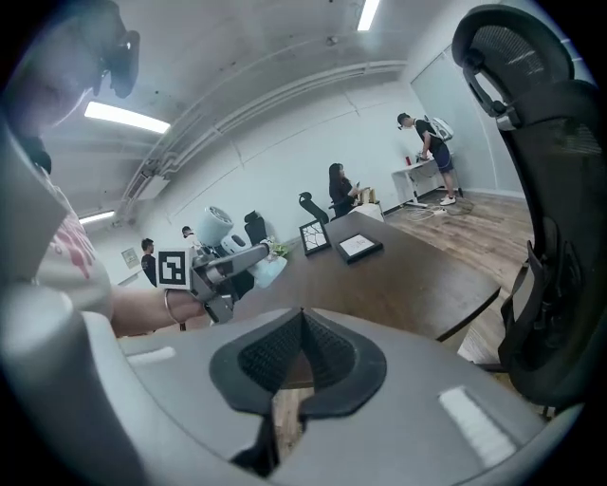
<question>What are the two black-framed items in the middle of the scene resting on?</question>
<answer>The two black-framed items are on the brown table.</answer>
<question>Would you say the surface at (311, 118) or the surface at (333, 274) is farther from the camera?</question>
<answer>surface at (311, 118)</answer>
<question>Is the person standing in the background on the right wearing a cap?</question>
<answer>Yes, a dark cap.</answer>
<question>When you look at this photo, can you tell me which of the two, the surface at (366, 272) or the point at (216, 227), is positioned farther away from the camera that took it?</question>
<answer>surface at (366, 272)</answer>
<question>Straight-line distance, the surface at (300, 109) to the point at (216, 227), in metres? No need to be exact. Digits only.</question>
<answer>3.2</answer>
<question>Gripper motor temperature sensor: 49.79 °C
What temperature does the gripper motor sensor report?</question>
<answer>The gripper motor sensor reports 49.79 °C.</answer>
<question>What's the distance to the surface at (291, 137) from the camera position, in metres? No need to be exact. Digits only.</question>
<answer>2.4</answer>
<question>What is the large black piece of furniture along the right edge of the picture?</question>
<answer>Chair</answer>
